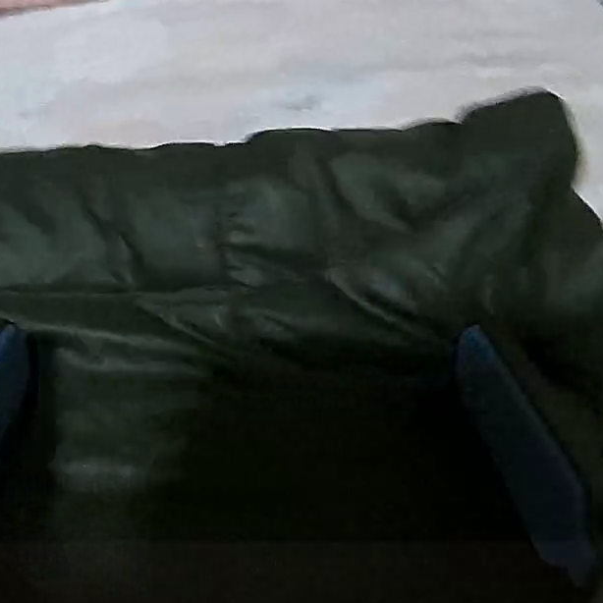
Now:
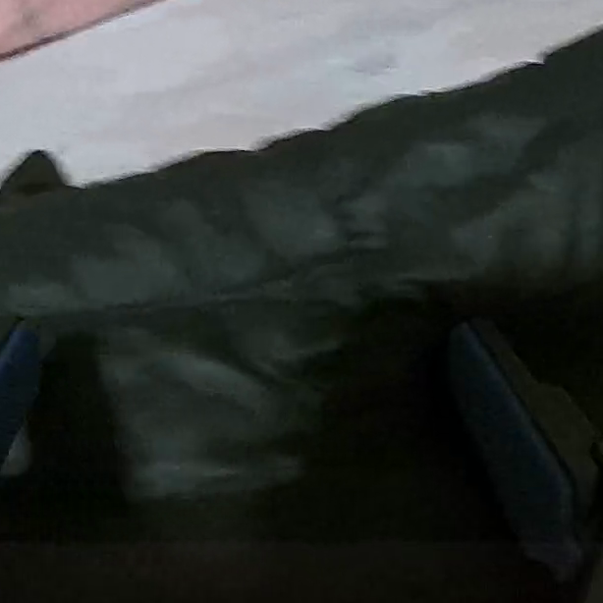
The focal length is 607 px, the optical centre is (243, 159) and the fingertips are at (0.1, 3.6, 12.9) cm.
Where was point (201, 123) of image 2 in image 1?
[128, 124]
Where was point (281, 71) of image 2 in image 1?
[214, 89]
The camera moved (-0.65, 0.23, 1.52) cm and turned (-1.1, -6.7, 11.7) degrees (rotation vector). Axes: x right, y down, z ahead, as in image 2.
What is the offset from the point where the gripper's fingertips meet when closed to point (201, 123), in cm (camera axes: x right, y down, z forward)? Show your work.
Match in image 1: (128, 124)
Lens distortion: small
Without the rotation = (128, 124) rotated by (1.1, 6.7, -11.7) degrees = (194, 130)
Disparity in x = 194 - 201 = -7 px, too small to triangulate
Depth ≈ 32.7 cm
Right of the camera = (x - centre x) × depth / focal length = (201 - 243) × 32.7 / 607 = -2.3 cm
Down from the camera = (y - centre y) × depth / focal length = (123 - 159) × 32.7 / 607 = -1.9 cm
From the fingertips = (right, down, depth) - fingertips = (-2.3, -1.9, 32.7) - (0.1, 3.6, 12.9) = (-2.4, -5.5, 19.8) cm
If I closed now, would that point be between the fingertips? no
